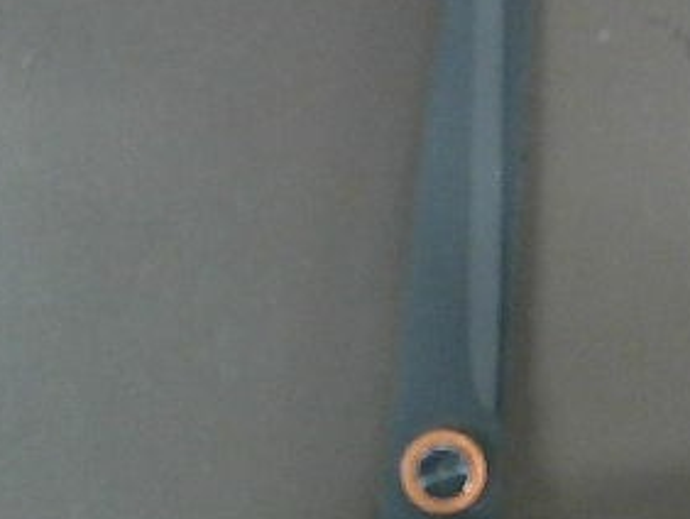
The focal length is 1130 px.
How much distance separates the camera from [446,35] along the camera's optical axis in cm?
14.6

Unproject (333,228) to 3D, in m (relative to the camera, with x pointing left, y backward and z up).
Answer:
(0.001, -0.152, 0.004)

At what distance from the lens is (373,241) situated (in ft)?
0.495

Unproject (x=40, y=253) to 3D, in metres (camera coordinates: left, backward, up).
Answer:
(0.042, -0.156, 0.001)

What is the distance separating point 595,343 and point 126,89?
7.2 centimetres

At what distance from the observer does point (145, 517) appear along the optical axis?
15.5 cm

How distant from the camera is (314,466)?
152 mm

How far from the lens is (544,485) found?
0.495 ft

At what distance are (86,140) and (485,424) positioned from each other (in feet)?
0.217

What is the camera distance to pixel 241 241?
0.505 feet

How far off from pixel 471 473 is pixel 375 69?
0.177 ft

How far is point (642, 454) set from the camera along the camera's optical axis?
5.89 inches

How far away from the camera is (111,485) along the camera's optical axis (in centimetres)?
15.5

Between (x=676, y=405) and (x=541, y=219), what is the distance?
3.1 cm

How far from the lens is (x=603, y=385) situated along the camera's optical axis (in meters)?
0.150

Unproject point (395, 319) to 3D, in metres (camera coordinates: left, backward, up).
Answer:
(-0.007, -0.150, -0.008)

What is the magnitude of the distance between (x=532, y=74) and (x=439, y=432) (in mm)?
48
